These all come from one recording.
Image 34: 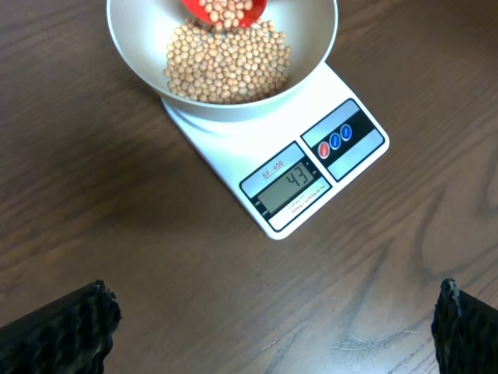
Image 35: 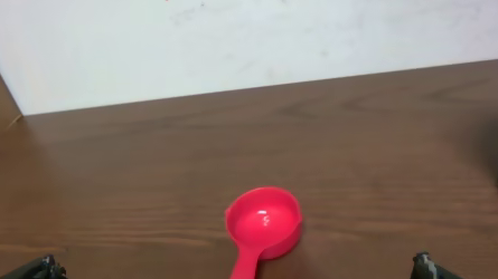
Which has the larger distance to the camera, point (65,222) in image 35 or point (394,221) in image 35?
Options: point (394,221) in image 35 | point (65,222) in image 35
point (65,222) in image 35
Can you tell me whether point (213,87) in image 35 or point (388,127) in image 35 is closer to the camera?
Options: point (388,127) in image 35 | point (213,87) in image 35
point (388,127) in image 35
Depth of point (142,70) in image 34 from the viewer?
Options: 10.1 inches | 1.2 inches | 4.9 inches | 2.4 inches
10.1 inches
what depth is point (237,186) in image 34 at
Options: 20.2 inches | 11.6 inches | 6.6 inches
11.6 inches
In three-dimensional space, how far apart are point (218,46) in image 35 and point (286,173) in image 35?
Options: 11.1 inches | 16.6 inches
11.1 inches
